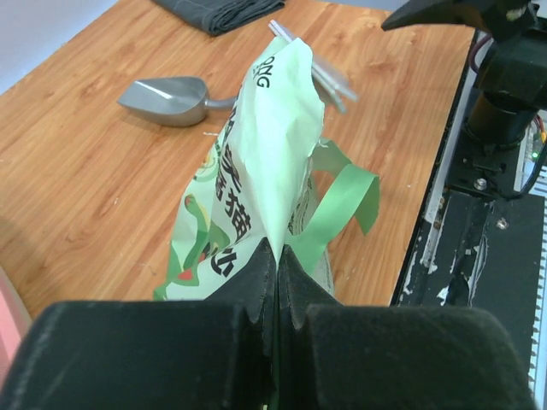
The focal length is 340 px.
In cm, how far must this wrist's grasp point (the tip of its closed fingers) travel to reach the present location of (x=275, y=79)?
8.4

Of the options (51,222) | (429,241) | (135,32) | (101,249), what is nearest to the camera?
(429,241)

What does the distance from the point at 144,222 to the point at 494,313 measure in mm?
389

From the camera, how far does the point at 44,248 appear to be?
0.402 m

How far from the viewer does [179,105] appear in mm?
484

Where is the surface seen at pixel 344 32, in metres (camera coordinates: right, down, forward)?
(0.113, -0.305, 0.574)

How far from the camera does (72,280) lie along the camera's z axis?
376 mm

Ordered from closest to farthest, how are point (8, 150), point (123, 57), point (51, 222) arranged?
point (51, 222) < point (8, 150) < point (123, 57)

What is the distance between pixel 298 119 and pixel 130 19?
0.690 m

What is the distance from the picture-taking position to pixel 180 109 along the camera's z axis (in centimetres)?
47.4

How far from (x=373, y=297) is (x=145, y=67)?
0.529 m

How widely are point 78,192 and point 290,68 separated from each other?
0.393 metres

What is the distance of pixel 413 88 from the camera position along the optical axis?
0.484 meters

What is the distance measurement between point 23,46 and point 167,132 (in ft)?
1.224

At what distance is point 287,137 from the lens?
0.149m

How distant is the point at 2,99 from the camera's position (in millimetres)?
569

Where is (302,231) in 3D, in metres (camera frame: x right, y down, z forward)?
(0.012, 0.012, 0.179)

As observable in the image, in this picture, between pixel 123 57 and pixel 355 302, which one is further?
pixel 123 57

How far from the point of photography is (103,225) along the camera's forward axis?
0.412m

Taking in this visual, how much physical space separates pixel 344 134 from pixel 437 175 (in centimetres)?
12.8

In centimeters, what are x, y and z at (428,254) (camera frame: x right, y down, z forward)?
(15.9, 4.9, 35.2)

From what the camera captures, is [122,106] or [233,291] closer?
[233,291]

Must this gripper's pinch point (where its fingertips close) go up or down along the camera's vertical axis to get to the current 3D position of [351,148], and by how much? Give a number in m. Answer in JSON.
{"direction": "up", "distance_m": 0.097}

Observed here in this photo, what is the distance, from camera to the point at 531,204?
0.365 metres

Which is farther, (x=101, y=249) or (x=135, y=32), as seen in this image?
(x=135, y=32)

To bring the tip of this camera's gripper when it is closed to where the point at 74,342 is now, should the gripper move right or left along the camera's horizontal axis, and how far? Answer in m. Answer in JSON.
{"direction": "left", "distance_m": 0.019}

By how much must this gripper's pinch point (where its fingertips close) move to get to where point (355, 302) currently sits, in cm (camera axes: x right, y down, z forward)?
(7.7, 7.6, 18.3)
